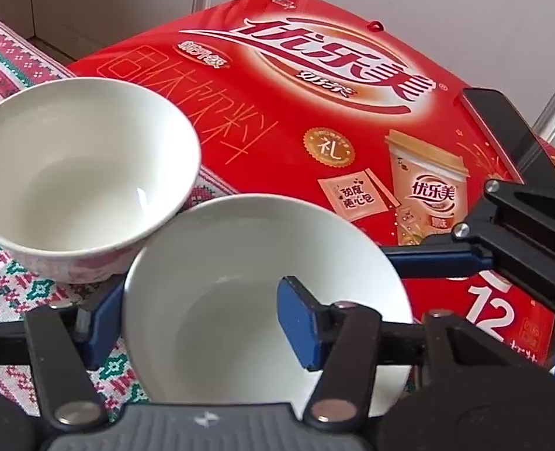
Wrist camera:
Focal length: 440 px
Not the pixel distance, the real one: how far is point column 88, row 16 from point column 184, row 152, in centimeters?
about 86.8cm
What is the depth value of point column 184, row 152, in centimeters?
about 19.3cm
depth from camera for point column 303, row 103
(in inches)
about 13.4in
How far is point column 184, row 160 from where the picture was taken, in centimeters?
about 19.0cm
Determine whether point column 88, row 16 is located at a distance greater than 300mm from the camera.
yes
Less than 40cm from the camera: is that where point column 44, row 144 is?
yes
